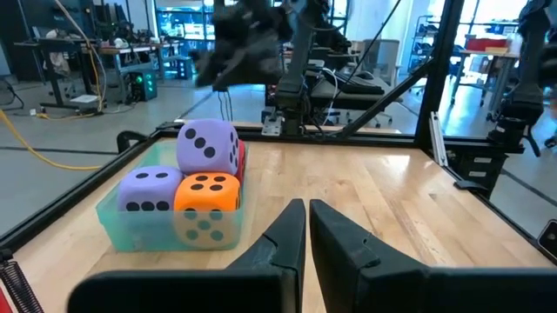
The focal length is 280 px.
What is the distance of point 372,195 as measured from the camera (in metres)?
0.529

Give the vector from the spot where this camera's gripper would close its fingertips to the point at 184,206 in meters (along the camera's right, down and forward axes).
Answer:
(-0.131, 0.040, 0.246)

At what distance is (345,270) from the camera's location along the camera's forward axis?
0.067 m

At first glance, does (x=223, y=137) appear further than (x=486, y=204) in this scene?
No

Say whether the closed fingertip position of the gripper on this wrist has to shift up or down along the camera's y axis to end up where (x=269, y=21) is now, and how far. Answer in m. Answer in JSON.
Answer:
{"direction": "up", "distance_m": 0.269}

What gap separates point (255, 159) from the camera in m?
0.662

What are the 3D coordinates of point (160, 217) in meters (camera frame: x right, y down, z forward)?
(-0.151, 0.073, 0.353)

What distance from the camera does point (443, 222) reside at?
45.8 centimetres

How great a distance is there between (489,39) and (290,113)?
4.562 meters

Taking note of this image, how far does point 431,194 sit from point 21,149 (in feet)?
11.329

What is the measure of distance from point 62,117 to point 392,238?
4340 mm

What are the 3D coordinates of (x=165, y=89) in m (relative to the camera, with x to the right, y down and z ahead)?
(-2.112, -1.280, 5.161)

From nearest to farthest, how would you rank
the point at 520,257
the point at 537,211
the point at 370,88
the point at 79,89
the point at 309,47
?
the point at 520,257
the point at 309,47
the point at 370,88
the point at 537,211
the point at 79,89

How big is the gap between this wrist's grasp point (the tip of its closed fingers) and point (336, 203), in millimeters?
406

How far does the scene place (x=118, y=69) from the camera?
4062mm

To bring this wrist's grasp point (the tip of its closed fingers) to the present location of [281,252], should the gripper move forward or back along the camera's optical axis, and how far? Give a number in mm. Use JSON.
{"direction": "back", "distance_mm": 45}

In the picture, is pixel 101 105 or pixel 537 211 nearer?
pixel 537 211

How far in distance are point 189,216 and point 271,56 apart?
282 mm

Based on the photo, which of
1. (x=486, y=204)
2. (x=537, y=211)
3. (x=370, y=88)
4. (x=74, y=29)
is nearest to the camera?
(x=486, y=204)

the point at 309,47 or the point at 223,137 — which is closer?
the point at 223,137

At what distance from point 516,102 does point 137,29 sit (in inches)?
198.80

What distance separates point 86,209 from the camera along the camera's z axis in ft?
1.480

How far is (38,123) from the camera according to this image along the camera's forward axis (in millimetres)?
3365

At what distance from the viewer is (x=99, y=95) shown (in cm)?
394.4

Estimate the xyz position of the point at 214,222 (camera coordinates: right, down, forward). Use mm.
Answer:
(-83, 79, 354)

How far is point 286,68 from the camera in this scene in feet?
2.395

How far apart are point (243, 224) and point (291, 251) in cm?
38.1
